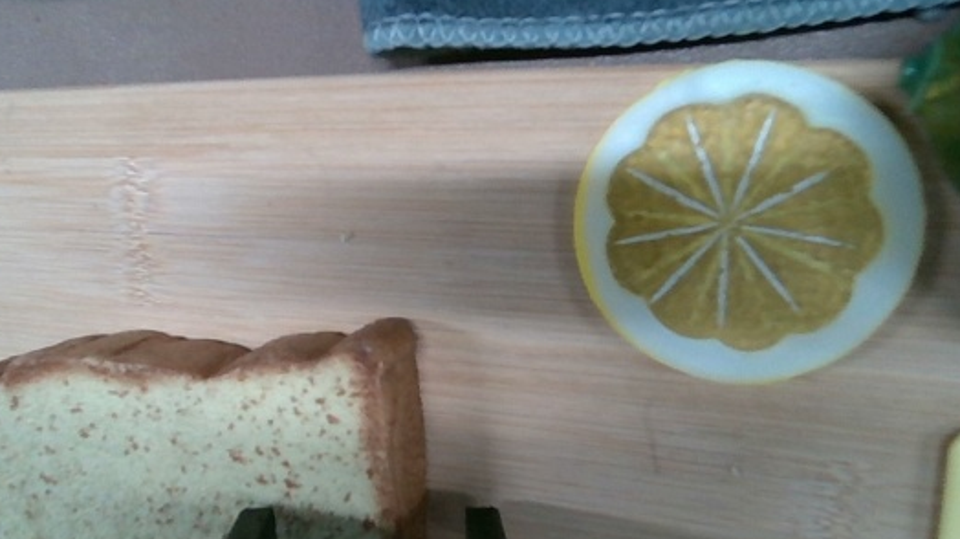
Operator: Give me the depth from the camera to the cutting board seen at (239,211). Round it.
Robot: 17 cm.
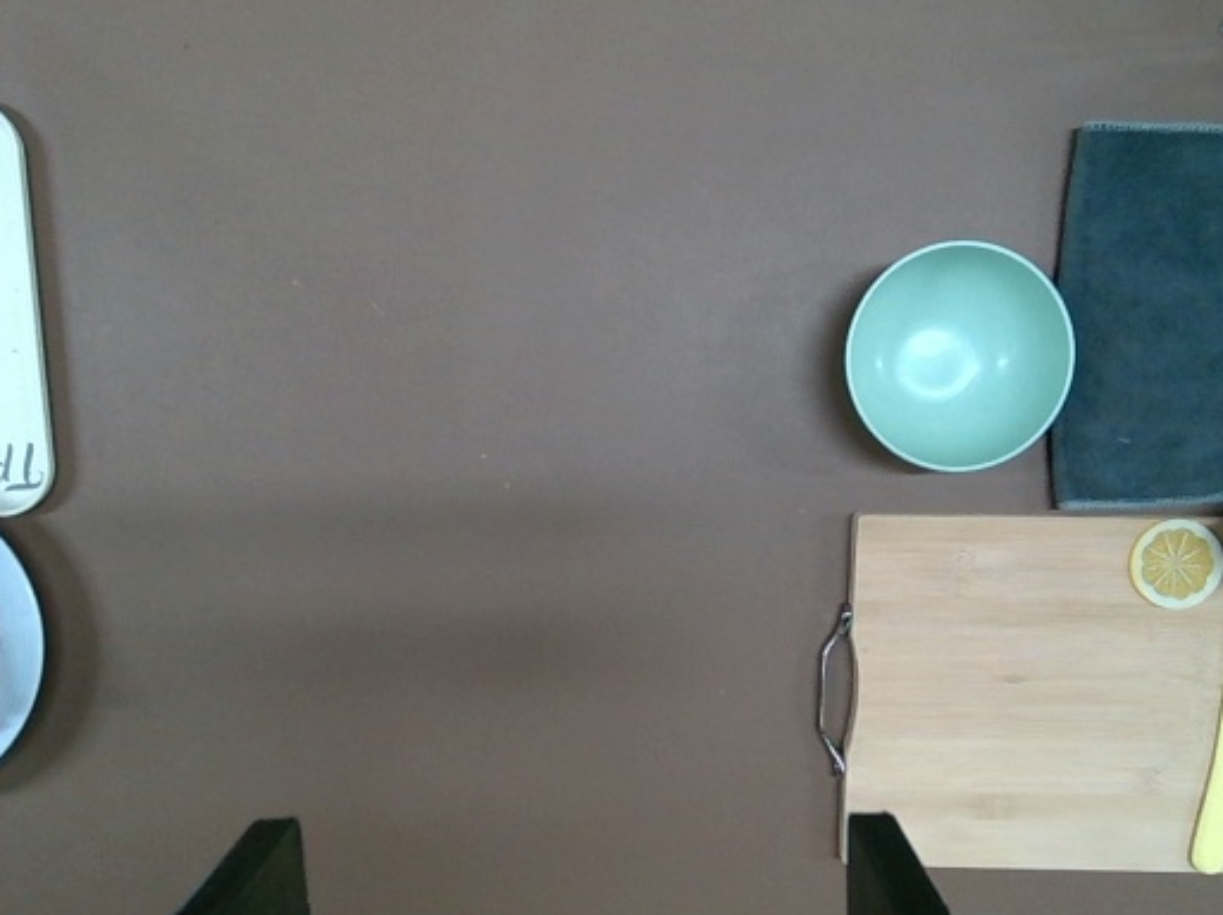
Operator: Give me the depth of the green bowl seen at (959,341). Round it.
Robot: 57 cm.
